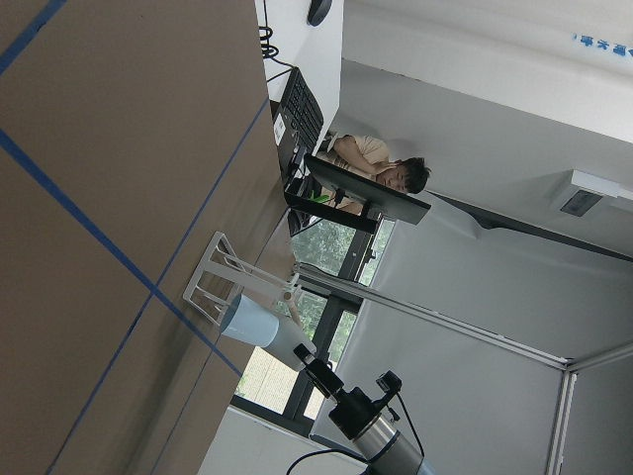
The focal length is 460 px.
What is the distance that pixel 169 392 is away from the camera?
87.0cm

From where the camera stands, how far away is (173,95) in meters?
0.549

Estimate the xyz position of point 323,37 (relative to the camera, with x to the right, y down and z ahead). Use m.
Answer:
(0.020, -0.594, 1.345)

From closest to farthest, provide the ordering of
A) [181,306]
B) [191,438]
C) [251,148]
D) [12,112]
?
1. [12,112]
2. [181,306]
3. [251,148]
4. [191,438]

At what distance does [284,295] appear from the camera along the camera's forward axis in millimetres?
763

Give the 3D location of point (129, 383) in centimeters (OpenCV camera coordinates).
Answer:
(-28.5, 21.7, 69.7)

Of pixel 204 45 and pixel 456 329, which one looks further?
pixel 456 329

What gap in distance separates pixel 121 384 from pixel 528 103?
86.88 inches

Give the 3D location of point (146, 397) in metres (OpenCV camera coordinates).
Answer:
(-0.286, 0.264, 0.773)

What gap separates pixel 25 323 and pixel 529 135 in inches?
94.90

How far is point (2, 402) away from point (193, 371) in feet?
1.720

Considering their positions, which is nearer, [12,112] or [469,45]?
[12,112]

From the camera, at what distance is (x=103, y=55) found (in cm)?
42.2

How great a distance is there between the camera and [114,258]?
1.801ft

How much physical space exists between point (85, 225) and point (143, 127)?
4.97 inches

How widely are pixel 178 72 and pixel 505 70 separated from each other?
7.094 ft

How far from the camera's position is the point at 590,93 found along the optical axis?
7.274 ft

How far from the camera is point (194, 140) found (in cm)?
63.1

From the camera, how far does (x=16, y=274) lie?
0.412 m

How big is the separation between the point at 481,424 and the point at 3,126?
2677 mm

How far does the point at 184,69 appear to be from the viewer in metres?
0.552

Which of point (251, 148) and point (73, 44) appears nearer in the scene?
point (73, 44)

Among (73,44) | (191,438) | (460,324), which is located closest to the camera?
(73,44)
